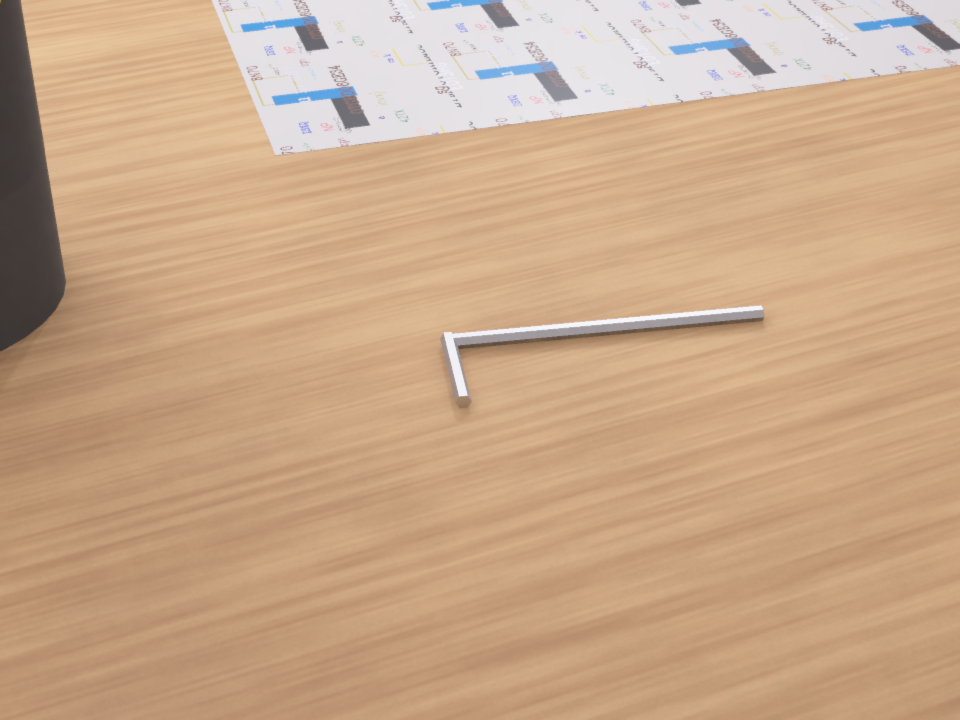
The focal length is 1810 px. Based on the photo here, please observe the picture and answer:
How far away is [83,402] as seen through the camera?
0.45 metres

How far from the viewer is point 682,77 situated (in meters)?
0.61

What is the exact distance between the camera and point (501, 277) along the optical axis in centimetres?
49.8

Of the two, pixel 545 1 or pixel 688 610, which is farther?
pixel 545 1

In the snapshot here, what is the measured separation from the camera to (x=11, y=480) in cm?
42.0

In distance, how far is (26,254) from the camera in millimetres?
469

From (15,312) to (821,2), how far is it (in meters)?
0.34

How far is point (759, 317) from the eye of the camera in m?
0.47

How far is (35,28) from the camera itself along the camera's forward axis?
2.202 ft

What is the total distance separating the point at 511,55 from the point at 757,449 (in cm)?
25.4

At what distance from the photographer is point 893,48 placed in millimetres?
633

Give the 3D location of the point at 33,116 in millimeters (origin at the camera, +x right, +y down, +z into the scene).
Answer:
(-115, -63, 467)

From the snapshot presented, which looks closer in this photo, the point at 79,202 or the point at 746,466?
the point at 746,466

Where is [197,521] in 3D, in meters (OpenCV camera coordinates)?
(-0.063, 0.036, 0.404)

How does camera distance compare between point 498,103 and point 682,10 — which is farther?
point 682,10

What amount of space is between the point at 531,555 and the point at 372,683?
0.169 ft

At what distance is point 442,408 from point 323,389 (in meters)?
0.03
